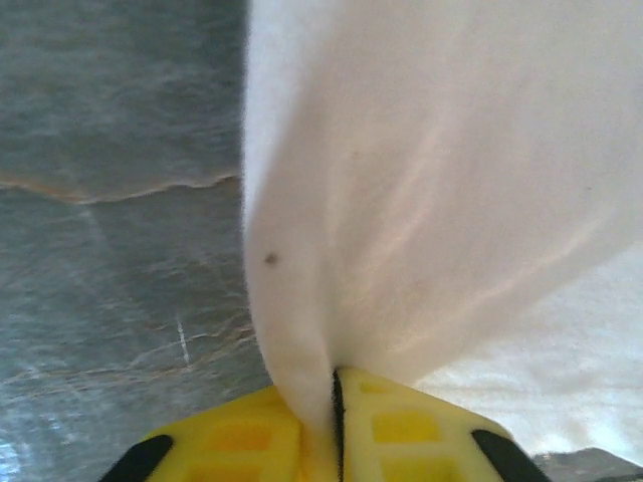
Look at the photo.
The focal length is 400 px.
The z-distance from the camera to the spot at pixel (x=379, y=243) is 7.5 cm.
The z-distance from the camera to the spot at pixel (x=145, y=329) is 7.6 cm.
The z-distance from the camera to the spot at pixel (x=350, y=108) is 6.2 cm.
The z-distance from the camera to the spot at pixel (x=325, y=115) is 6.1 cm.
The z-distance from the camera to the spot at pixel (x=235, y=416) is 7.1 cm.
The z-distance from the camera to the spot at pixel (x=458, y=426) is 6.5 cm.
